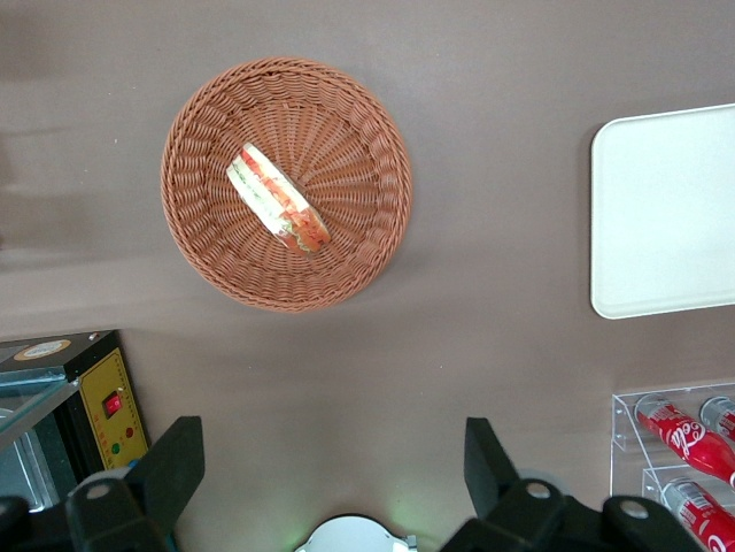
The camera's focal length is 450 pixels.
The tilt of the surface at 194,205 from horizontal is 59°.
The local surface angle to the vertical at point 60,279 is 90°.
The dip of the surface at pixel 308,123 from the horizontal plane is 2°.
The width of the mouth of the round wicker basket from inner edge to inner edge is 27.2 cm.
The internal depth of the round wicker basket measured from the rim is 4.8 cm.
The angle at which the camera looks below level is 75°.
